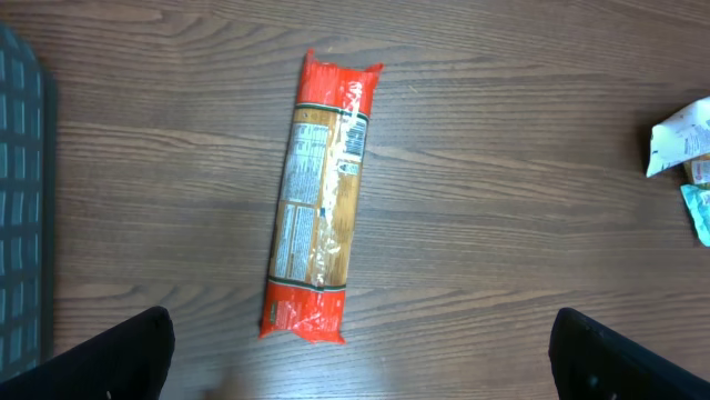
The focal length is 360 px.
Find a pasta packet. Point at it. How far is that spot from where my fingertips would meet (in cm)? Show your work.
Where the fingertips would meet: pixel (352, 328), depth ≈ 9.5 cm
Pasta packet: pixel (304, 305), depth ≈ 36.0 cm
Forward = object depth - fingertip depth = 36.0 - 9.5 = 26.5 cm
Right of the fingertips ≈ -5.0 cm
Down from the fingertips ≈ 7.0 cm
Total distance = sqrt(forward^2 + right^2 + down^2) = sqrt(26.5^2 + (-5.0)^2 + 7.0^2) = 27.9 cm
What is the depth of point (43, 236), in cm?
33.5
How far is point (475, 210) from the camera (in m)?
0.434
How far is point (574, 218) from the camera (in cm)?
45.8
